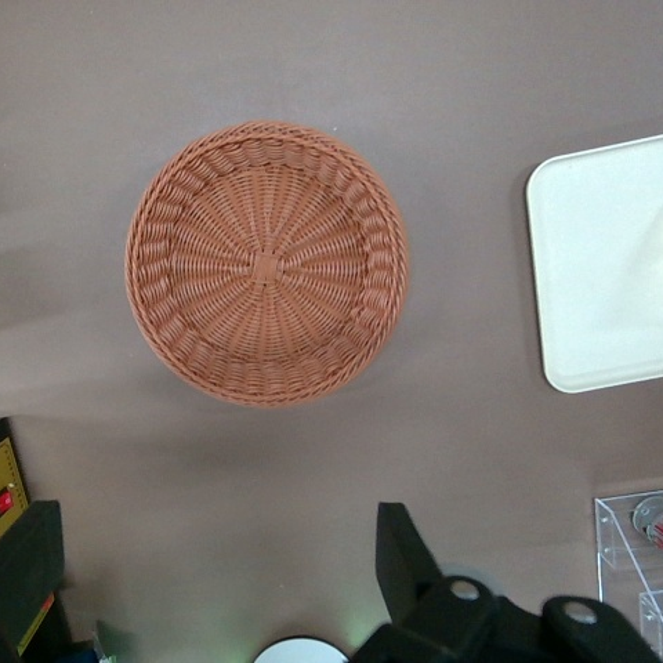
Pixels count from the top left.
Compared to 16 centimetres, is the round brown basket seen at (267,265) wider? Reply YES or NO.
YES.
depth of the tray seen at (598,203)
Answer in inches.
About 22.8 inches.
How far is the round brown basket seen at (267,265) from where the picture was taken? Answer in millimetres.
About 595 millimetres.
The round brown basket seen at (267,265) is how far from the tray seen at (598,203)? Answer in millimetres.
About 367 millimetres.
